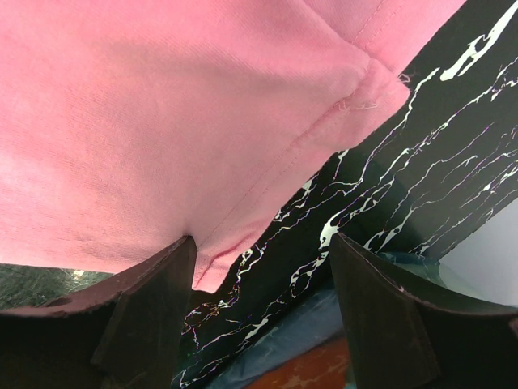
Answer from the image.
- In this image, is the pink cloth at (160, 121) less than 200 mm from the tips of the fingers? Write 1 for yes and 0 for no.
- 1
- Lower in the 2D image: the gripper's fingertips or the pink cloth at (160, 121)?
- the gripper's fingertips
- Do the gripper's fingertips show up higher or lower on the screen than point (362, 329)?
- higher
